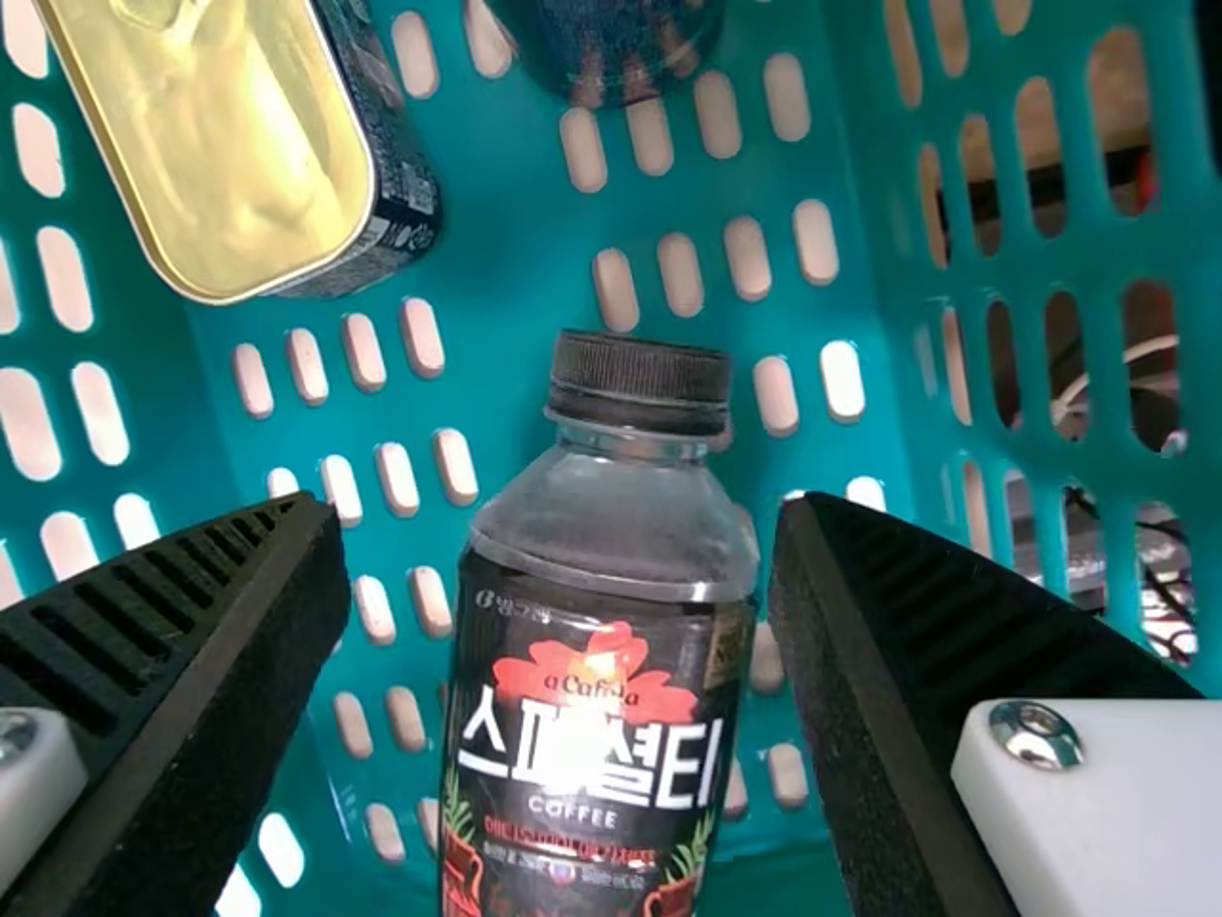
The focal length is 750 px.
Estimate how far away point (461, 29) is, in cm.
19.4
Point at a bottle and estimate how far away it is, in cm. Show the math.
Location: (594, 736)
Edges: (457, 619), (750, 647)
Apparent size = √((750 − 457)² + (647 − 619)²) = 294 px
Real size ≈ 6.0 cm
Depth = focal length × real size / apparent size = 750 × 6.0 / 294 = 15.3 cm
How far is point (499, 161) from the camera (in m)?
0.198
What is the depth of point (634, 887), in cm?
15.2
